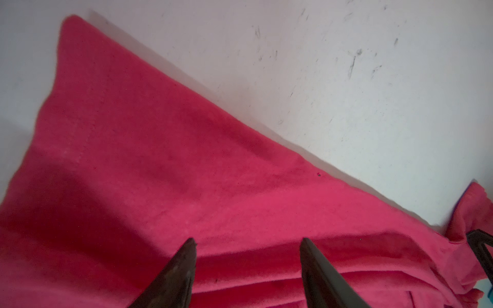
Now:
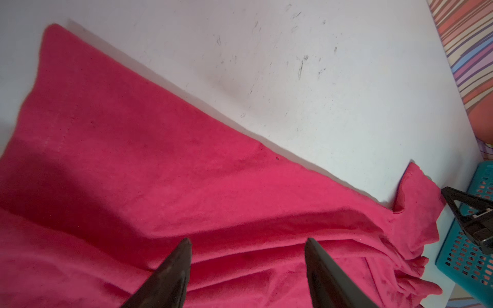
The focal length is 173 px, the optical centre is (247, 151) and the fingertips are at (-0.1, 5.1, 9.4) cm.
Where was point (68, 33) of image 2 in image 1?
[89, 25]
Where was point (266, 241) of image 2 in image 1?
[299, 268]
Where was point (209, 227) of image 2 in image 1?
[235, 248]
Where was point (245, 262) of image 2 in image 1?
[274, 291]
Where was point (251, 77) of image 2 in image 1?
[293, 76]
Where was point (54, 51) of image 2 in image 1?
[73, 48]
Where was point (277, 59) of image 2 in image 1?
[325, 54]
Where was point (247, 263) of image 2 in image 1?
[277, 293]
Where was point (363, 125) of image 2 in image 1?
[419, 134]
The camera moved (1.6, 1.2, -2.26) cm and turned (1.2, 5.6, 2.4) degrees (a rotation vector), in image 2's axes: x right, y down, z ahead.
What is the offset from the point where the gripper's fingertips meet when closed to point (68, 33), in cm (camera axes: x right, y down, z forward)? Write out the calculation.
In image 1: (89, 25)
Lens distortion: small
Corrected for the turn = (89, 25) rotated by (-1.2, -5.6, -2.4) degrees = (52, 25)
Disparity in x = 52 - 68 = -16 px
Pixels from centre = 52 - 247 = -195 px
Depth = (focal length · move right - pixels from centre · move ahead) / disparity = (173 · 1.6 - (-195) · (-2.26)) / (-16) = (276.8 - 440.7) / (-16) = -163.9 / (-16) = 10.2 cm
Right of the camera ≈ -10.6 cm
Down from the camera ≈ -6.6 cm
From the fingertips = (right, down, depth) - fingertips = (-10.6, -6.6, 10.2) - (-0.1, 5.1, 9.4) = (-10.5, -11.7, 0.8) cm
Would the fingertips close on that exact spot? no
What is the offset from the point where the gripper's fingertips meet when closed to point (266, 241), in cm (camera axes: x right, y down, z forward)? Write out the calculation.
In image 1: (299, 268)
Lens distortion: small
Corrected for the turn = (299, 268) rotated by (-1.2, -5.6, -2.4) degrees = (286, 268)
Disparity in y = 268 - 241 = 27 px
Pixels from centre = 268 - 151 = 117 px
Depth = (focal length · move down - pixels from centre · move ahead) / disparity = (173 · 1.2 - 117 · (-2.26)) / 27 = (207.6 - (-264.42)) / 27 = 472.02 / 27 = 17.5 cm
Right of the camera ≈ 2.0 cm
Down from the camera ≈ 8.5 cm
From the fingertips = (right, down, depth) - fingertips = (2.0, 8.5, 17.5) - (-0.1, 5.1, 9.4) = (2.1, 3.4, 8.1) cm
Would the fingertips close on that exact spot? no
